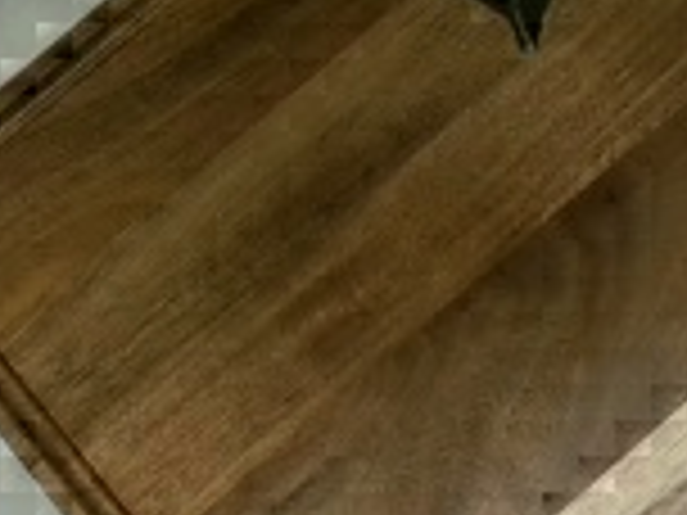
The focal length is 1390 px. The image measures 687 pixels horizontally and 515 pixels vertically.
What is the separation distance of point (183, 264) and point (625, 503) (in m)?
0.161

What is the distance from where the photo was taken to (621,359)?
435 mm

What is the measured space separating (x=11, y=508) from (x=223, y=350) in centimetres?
8.7

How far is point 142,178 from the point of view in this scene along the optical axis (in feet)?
1.515

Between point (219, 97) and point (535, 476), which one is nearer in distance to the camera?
point (535, 476)

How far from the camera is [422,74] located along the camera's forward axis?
45.7 cm

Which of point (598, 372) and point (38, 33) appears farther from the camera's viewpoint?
point (38, 33)

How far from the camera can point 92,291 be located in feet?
1.501

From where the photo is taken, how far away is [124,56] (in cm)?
46.9

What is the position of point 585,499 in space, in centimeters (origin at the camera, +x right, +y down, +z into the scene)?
(7.5, 7.6, 42.9)

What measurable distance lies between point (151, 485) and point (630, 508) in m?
0.151

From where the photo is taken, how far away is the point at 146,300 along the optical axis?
0.455 m

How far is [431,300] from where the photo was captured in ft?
1.460

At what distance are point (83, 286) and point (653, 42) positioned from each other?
0.658ft

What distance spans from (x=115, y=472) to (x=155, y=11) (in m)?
0.151

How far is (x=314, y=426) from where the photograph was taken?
442 mm

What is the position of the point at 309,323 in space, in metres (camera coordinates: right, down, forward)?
(-0.011, 0.021, 0.448)

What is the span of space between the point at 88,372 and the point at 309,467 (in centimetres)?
7.7

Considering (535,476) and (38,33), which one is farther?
(38,33)

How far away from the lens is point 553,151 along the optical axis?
0.449m

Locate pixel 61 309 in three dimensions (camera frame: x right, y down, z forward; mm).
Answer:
(-90, 17, 458)
